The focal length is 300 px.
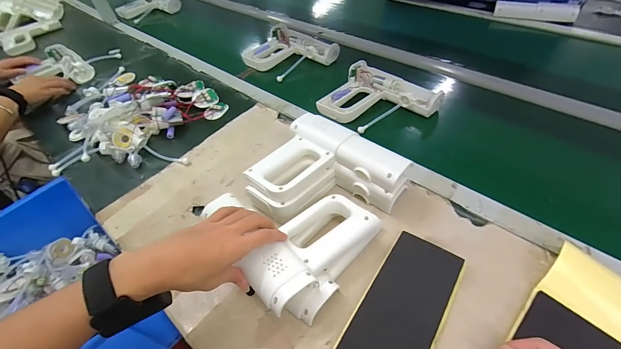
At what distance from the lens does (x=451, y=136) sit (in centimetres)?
92.8

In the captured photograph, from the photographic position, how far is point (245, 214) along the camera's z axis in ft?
1.272

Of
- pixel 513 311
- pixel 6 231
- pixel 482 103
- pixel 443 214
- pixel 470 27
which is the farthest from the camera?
pixel 470 27

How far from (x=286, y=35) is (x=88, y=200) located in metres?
0.661

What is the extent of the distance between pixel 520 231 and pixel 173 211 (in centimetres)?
56.4

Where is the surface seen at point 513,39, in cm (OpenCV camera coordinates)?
(61.2, -40.7, 90.2)

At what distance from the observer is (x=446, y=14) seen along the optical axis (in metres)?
1.038

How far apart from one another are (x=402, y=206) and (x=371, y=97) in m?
0.283

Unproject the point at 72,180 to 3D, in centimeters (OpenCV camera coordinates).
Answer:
(-48.4, 1.2, 60.9)

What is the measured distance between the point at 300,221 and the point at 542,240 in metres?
0.351

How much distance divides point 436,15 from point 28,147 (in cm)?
137.1

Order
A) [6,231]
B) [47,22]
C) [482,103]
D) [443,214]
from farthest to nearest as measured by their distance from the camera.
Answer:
[47,22], [482,103], [6,231], [443,214]

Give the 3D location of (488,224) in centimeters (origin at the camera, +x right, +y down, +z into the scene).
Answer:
(27.2, 7.6, 45.8)

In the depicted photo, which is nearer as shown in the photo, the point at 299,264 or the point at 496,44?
the point at 299,264

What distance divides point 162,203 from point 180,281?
0.901ft

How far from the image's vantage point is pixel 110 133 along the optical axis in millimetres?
622

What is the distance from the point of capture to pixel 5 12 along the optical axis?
1.100m

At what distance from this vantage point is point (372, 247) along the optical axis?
452 mm

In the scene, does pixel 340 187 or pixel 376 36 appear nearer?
pixel 340 187

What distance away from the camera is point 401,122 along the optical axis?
65.4 centimetres

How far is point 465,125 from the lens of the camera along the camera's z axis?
90.5 cm

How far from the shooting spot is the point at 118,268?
29.3 cm

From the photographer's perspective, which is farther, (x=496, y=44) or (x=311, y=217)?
(x=496, y=44)
